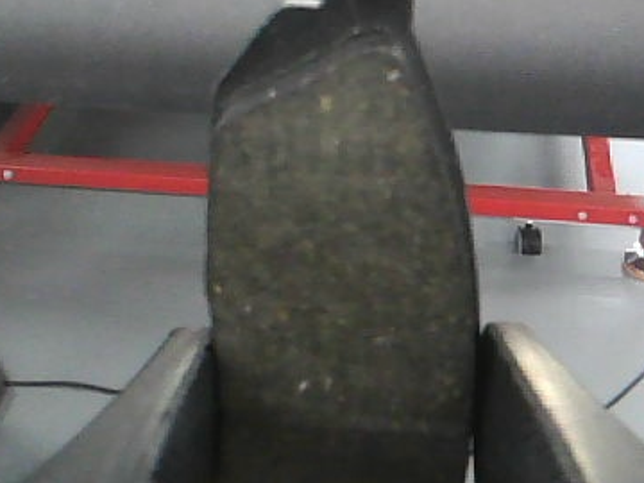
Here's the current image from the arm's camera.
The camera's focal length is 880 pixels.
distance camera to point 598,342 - 159 centimeters
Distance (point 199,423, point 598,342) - 158 centimeters
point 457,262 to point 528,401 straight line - 2 centimeters
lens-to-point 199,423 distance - 10 centimeters
